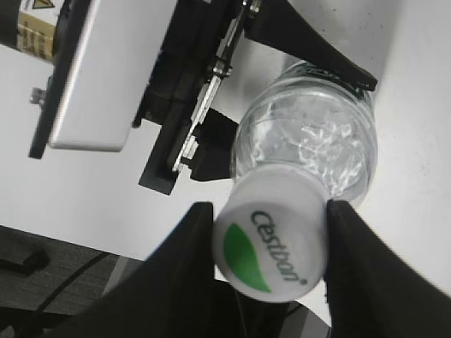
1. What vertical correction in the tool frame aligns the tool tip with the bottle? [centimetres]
1.3 centimetres up relative to the gripper axis.
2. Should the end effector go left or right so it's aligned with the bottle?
From what I can see, right.
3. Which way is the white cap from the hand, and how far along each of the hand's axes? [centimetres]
Roughly 0.1 centimetres left, 1.3 centimetres up and 1.5 centimetres back.
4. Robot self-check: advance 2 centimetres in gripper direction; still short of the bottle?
yep
